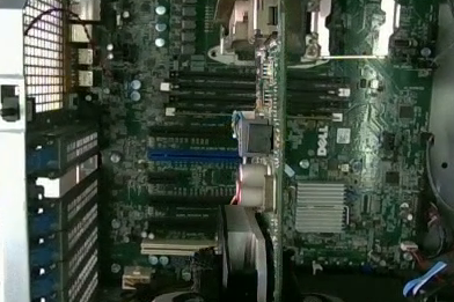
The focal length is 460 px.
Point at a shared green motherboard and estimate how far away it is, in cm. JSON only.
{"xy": [352, 124], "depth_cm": 39.6}
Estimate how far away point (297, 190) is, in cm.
40.0
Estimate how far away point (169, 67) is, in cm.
38.8
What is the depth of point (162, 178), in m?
0.397
